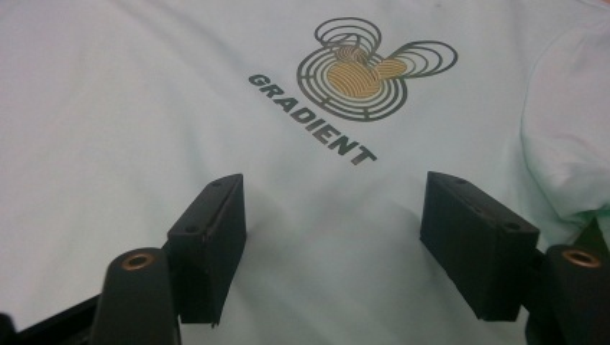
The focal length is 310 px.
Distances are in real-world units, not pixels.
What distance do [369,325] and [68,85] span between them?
170 mm

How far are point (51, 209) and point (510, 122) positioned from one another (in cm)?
17.9

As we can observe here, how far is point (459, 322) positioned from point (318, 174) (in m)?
0.066

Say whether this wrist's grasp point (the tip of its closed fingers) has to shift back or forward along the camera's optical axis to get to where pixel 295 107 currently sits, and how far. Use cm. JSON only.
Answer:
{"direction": "forward", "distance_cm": 2.8}

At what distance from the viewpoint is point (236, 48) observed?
0.161 meters

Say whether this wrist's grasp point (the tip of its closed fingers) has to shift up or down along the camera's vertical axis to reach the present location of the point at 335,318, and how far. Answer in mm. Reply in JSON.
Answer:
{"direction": "down", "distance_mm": 39}

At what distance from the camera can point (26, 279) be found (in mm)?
102

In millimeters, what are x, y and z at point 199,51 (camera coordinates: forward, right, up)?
(160, -54, 62)

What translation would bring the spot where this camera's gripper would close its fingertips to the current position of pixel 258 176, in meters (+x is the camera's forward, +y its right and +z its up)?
(0.008, -0.027, 0.005)

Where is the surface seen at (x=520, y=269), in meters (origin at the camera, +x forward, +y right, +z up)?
(0.065, 0.045, -0.020)

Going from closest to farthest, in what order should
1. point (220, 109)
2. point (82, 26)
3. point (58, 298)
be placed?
1. point (58, 298)
2. point (220, 109)
3. point (82, 26)

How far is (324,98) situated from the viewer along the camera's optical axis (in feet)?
0.468

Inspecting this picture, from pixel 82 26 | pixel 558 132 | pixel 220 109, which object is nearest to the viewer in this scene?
pixel 558 132

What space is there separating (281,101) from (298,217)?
0.057 m

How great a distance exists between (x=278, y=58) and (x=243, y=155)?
60mm

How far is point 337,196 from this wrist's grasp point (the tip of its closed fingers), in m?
0.007

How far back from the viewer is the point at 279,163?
12.5 centimetres

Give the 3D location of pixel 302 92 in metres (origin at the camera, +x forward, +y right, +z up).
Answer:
(0.145, -0.001, 0.037)

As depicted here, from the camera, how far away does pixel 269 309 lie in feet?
0.325

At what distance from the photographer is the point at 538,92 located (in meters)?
0.133

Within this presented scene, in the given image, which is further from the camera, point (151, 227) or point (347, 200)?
point (347, 200)

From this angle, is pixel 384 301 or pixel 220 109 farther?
pixel 220 109

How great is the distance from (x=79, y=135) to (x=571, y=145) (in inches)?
7.54

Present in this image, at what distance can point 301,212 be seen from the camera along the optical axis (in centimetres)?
11.5

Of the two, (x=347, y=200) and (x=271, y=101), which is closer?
(x=347, y=200)

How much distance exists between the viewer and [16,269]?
0.349 feet

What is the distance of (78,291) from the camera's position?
0.285ft
